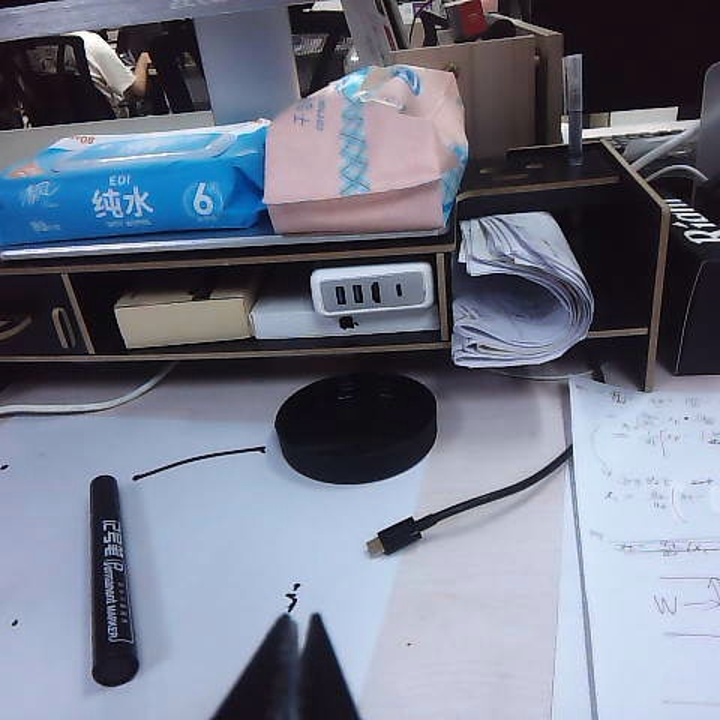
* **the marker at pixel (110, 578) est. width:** 1.6 centimeters
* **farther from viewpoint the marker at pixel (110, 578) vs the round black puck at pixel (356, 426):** the round black puck
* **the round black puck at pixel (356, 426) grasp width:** 9.9 centimeters
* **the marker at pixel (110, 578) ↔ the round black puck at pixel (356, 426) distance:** 16.2 centimeters
